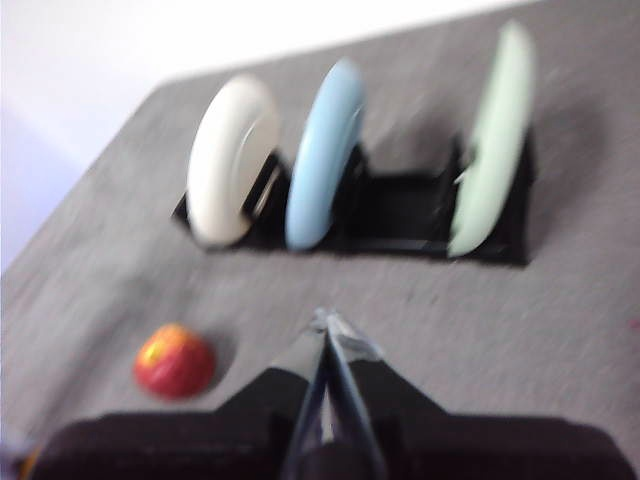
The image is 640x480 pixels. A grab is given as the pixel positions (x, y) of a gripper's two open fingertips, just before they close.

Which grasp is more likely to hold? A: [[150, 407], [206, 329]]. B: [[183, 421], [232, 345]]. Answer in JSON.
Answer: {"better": "A", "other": "misses"}

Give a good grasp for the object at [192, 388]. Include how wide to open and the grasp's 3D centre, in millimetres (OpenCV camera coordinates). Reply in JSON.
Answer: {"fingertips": [[148, 402], [200, 329]], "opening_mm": 85, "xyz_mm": [-156, 129, 464]}

